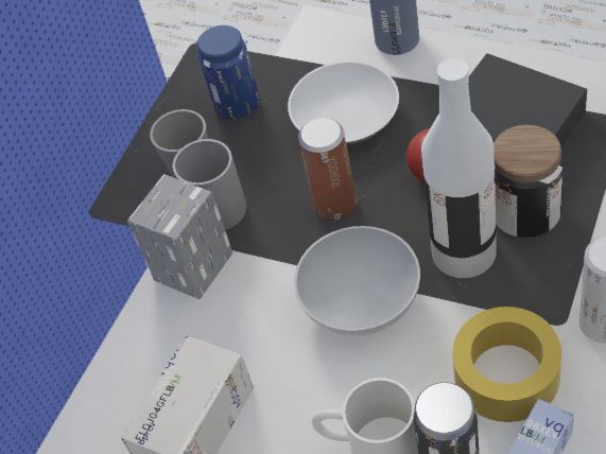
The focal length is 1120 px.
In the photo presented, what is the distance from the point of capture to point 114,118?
71.29 inches

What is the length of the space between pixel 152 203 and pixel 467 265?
0.365m

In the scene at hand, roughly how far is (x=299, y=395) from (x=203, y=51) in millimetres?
461

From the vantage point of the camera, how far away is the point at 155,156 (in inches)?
58.64

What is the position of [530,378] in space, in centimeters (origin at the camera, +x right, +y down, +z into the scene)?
(23.5, 15.7, 115.4)

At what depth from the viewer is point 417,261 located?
126.3 centimetres

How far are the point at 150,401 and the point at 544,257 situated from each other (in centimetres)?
48.0

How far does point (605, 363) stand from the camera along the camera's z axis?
3.951ft

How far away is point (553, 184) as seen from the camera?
125.0cm

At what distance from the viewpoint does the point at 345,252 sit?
4.334 ft

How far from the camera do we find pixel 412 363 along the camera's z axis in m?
1.242

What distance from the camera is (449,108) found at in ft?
3.641

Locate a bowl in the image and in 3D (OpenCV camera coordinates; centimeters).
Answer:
(346, 99), at (5.8, -17.0, 149.6)

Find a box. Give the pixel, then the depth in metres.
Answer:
(189, 413), 1.163 metres

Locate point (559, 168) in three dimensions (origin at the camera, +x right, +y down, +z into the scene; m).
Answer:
(0.288, -0.066, 1.250)

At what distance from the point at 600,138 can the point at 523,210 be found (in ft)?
0.639
